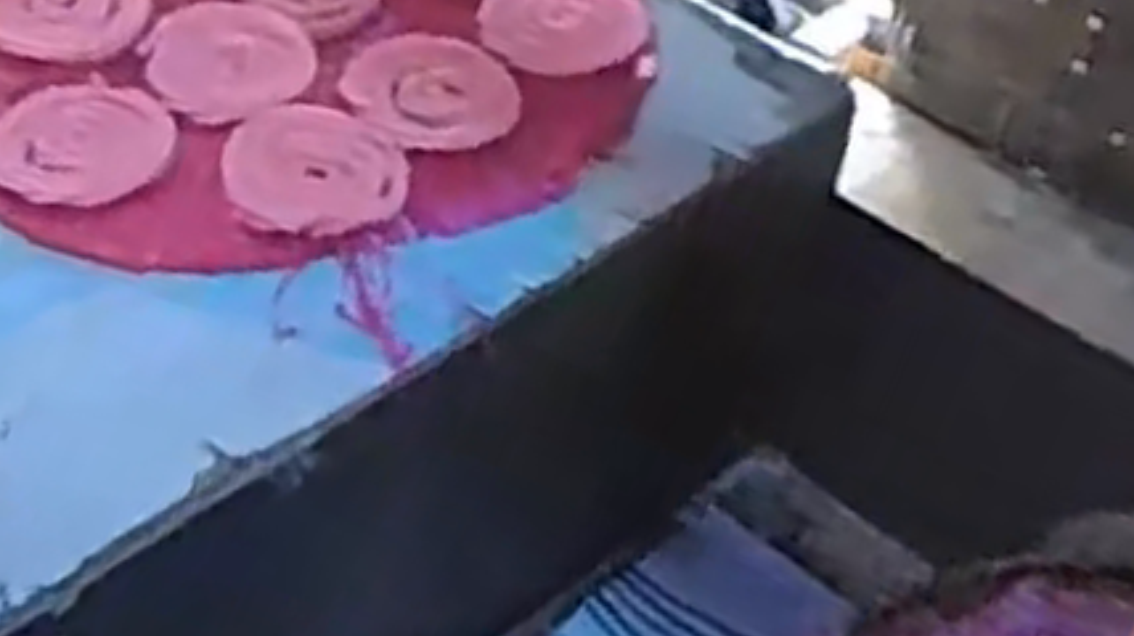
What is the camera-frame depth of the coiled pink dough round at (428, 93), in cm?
84.2
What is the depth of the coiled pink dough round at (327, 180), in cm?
78.7
